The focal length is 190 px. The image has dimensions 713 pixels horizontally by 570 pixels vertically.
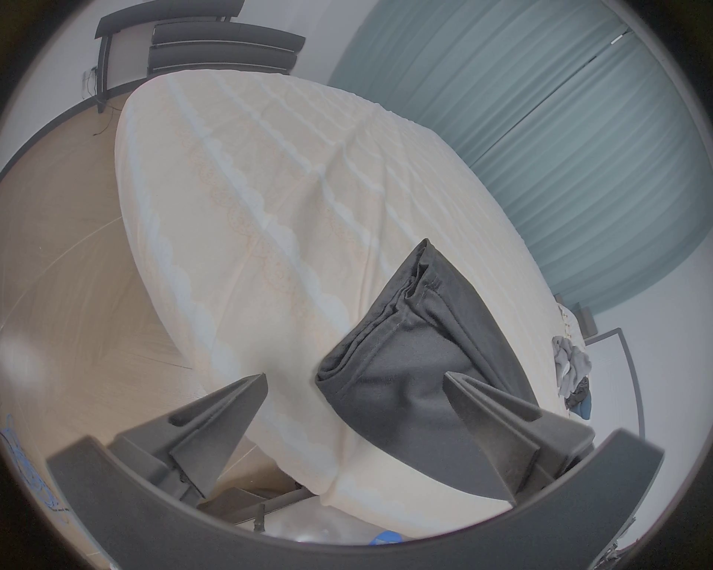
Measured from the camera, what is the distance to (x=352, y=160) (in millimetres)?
225

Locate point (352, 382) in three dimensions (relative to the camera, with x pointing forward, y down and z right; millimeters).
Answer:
(109, 58, -2)

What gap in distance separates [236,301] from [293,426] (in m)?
0.079

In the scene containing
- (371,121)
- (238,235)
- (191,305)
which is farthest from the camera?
(371,121)

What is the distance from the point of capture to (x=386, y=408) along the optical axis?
0.112m

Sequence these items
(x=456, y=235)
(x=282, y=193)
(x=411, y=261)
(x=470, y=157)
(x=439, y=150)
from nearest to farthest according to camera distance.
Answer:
(x=282, y=193) → (x=411, y=261) → (x=456, y=235) → (x=439, y=150) → (x=470, y=157)

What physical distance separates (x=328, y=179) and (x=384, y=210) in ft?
0.233

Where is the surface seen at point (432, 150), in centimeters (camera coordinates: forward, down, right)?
(57.9, -48.6, 28.0)

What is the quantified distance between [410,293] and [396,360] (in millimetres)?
58

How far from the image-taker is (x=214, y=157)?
0.127 m

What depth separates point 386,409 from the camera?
0.112 metres

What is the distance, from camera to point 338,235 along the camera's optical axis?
0.162m

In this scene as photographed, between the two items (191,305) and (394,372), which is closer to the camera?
(191,305)

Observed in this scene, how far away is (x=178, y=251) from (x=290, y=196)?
0.317 ft

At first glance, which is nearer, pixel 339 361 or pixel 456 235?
pixel 339 361

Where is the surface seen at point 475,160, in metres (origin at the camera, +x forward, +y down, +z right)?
(1.134, -0.927, 0.899)

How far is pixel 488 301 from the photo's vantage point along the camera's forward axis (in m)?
0.266

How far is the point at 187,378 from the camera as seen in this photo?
0.083 m

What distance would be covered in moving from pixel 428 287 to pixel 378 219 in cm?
8.8

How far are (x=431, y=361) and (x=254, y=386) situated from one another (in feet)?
0.413

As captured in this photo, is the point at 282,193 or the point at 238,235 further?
the point at 282,193

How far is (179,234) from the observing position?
96 millimetres

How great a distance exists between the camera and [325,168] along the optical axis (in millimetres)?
190
